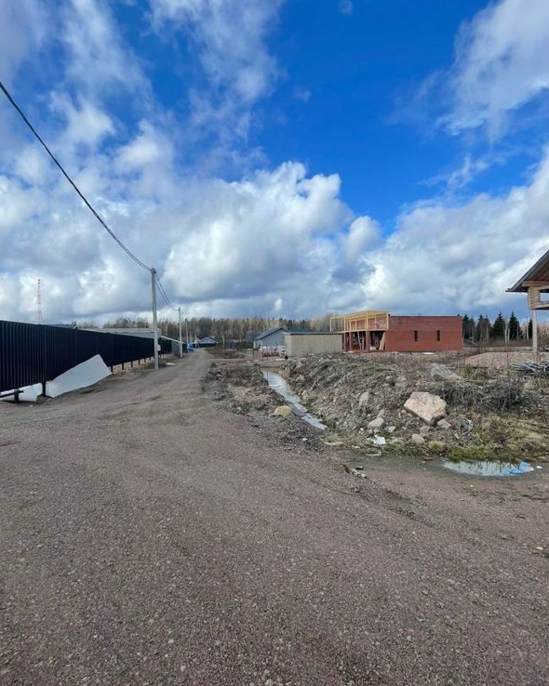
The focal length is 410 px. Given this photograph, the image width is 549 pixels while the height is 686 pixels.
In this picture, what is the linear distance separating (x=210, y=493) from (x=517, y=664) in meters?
3.23

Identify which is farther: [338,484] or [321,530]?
[338,484]

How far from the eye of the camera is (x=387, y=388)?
35.7 ft

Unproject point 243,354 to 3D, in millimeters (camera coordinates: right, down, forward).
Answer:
(-4542, 1635, 60038)

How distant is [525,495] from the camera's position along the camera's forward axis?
5306mm

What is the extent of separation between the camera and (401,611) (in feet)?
8.88

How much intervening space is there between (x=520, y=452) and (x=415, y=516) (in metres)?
4.14

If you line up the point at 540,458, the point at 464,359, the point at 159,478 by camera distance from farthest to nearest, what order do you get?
1. the point at 464,359
2. the point at 540,458
3. the point at 159,478

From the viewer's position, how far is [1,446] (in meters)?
6.75

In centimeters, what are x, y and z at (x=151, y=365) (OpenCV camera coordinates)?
(-972, 176, 3246)

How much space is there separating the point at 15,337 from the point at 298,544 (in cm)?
1235

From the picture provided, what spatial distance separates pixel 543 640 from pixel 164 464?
469 cm

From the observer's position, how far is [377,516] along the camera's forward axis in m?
4.30

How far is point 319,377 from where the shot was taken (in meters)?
17.5

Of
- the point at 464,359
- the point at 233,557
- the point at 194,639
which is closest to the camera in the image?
the point at 194,639

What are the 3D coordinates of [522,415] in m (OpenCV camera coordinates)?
(5.47, 1.58, 9.06)

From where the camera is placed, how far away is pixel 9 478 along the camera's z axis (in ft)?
17.0

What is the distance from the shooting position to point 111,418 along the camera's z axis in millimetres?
9505

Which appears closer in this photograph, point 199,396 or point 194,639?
point 194,639

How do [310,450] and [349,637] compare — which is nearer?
[349,637]

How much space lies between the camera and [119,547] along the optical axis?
3.47 meters

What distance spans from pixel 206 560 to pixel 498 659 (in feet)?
6.53

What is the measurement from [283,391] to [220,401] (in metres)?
5.66
